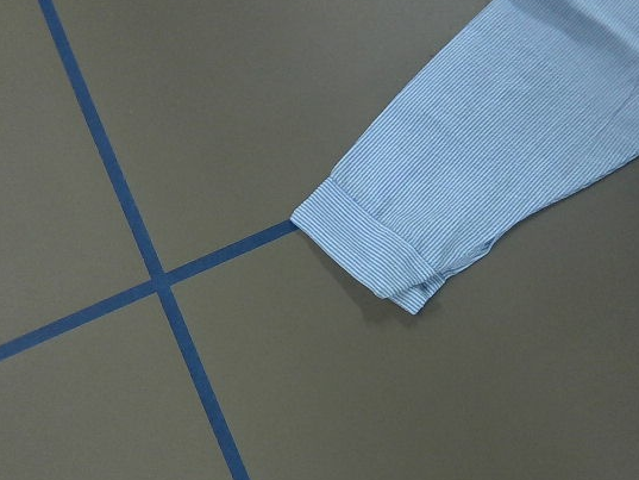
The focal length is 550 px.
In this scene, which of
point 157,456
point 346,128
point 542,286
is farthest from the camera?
point 346,128

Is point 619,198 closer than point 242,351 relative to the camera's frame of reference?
No

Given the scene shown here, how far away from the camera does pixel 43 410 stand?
37.7cm

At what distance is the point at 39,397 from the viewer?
0.379 meters

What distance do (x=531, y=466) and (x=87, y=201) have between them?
365mm

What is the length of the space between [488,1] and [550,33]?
0.057 m

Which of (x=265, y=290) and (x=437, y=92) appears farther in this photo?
(x=437, y=92)

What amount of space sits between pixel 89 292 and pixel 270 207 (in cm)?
14.1

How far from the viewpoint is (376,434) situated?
1.222ft

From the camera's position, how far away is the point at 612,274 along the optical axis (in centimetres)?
39.8

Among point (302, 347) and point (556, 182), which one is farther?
point (556, 182)

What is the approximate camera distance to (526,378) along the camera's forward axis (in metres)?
0.381

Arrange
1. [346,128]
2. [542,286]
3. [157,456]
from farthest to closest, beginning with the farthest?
[346,128]
[542,286]
[157,456]

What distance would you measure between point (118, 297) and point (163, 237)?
0.171 feet

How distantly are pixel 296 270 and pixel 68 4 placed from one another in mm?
280

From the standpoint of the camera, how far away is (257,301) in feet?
1.294

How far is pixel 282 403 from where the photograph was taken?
378mm

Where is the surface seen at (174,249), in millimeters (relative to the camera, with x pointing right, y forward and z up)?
(-104, 403, -7)

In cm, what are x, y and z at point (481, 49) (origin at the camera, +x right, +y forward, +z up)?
(12.7, 43.6, 14.9)

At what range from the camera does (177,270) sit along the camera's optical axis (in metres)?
0.399

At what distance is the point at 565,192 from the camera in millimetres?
410

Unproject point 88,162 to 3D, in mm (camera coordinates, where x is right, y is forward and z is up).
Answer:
(-170, 418, 57)

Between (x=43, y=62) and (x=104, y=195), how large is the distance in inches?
4.71
